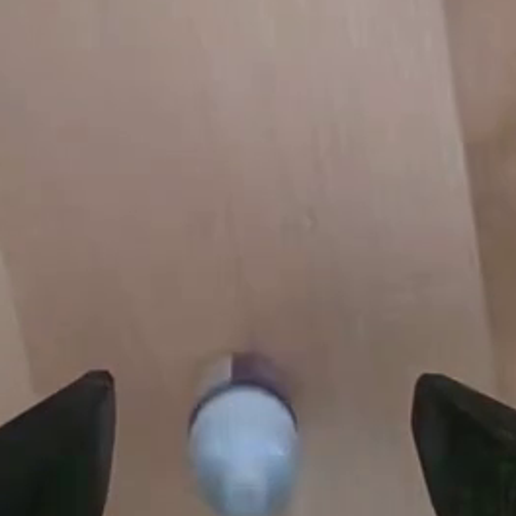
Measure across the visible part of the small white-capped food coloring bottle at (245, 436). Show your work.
Real size ~ 1.6 cm
Edge pixels: (188, 436), (298, 436)
Size in pixels = 298 - 188 = 110 px
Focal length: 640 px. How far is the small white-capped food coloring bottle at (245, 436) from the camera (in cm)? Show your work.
Depth = focal length * real size / size in pixels = 640 * 1.6 / 110 = 9.3 cm
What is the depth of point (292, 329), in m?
0.12
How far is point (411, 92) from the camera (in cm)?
11.8
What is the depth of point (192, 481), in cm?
13.0
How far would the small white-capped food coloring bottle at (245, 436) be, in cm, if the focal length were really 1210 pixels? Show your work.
Depth = focal length * real size / size in pixels = 1210 * 1.6 / 110 = 17.6 cm
